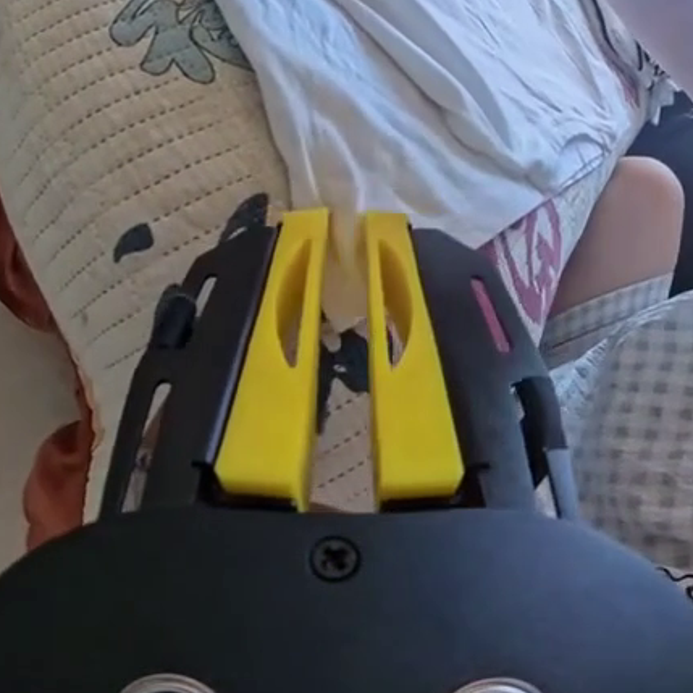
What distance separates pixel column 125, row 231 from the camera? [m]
0.170
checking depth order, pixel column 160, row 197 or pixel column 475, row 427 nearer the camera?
pixel column 475, row 427
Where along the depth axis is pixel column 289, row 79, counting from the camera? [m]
0.181
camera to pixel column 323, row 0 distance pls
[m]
0.213
